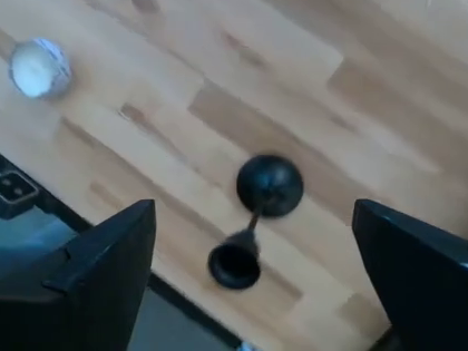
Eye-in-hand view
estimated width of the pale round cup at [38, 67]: 6.9 centimetres
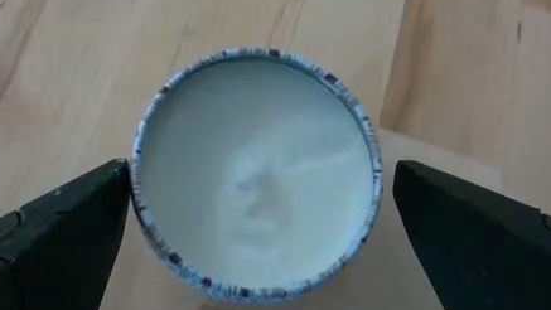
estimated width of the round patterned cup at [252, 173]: 6.1 centimetres
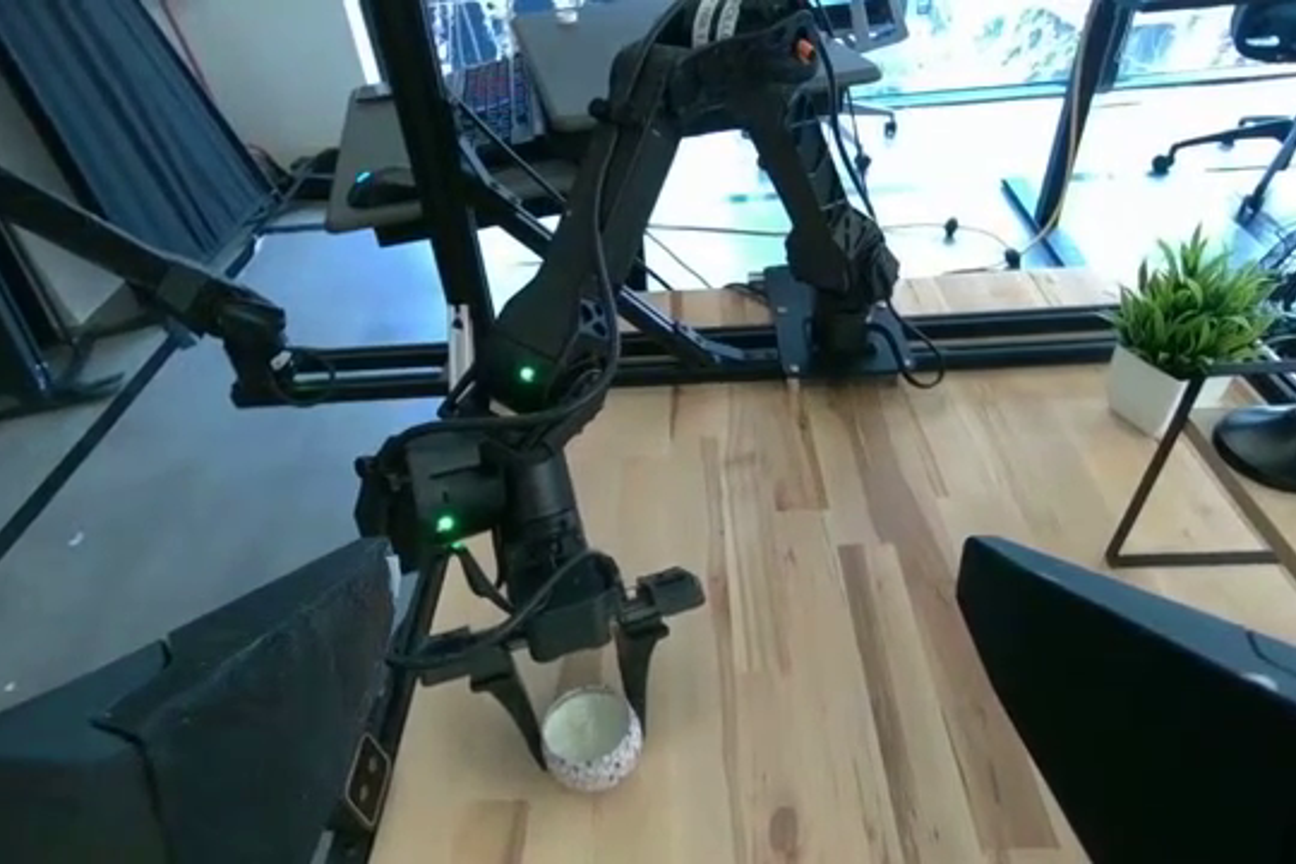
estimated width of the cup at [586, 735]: 6.2 centimetres
